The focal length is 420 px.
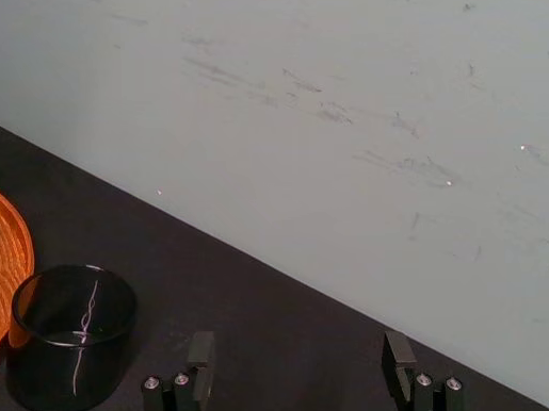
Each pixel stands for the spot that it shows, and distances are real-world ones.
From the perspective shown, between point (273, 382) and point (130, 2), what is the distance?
14.70 inches

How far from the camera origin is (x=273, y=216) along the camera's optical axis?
0.432m

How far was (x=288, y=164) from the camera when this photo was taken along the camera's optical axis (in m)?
0.410

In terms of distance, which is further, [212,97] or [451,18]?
[212,97]

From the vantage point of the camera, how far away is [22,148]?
0.483 meters

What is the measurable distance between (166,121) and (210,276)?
168mm

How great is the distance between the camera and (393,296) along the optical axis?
0.418 meters

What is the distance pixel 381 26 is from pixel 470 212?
18.1cm

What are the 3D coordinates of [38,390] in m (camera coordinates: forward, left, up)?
(0.224, 0.127, -0.100)

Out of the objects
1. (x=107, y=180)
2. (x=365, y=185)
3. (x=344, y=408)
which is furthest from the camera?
(x=107, y=180)

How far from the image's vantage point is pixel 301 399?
0.983 feet

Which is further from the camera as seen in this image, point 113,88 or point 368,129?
point 113,88

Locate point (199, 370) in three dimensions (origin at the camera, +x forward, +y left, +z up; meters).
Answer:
(0.156, 0.028, -0.062)

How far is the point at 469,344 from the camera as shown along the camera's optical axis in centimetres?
41.1

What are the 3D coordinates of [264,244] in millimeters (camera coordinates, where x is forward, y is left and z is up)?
(443, 10, -41)

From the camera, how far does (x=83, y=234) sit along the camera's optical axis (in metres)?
0.383

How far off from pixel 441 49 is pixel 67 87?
0.386 m

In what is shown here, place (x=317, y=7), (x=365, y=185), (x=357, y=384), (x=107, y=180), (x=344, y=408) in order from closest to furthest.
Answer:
(x=344, y=408), (x=357, y=384), (x=317, y=7), (x=365, y=185), (x=107, y=180)

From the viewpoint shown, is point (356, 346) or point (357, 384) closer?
point (357, 384)

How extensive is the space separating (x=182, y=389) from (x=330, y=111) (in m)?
0.292

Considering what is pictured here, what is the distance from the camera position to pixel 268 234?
1.442 ft

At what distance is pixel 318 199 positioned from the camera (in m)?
0.411

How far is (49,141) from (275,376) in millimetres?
384
